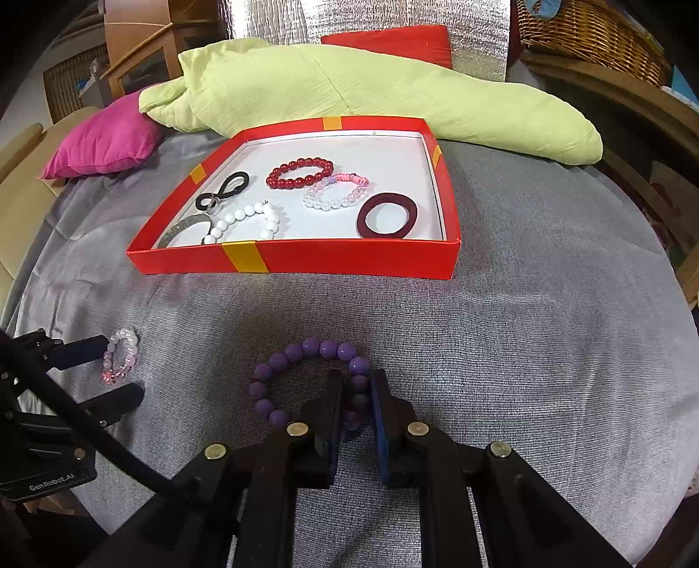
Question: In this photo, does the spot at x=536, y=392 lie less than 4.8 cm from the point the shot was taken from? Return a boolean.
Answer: False

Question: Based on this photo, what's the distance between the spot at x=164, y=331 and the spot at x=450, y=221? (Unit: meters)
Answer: 0.206 m.

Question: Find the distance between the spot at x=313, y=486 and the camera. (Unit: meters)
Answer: 0.065 m.

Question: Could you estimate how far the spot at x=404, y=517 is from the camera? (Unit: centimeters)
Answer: 9.1 cm.

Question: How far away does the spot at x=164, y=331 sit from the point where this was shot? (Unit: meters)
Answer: 0.152 m.

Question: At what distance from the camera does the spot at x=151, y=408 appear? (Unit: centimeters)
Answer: 12.2 cm.

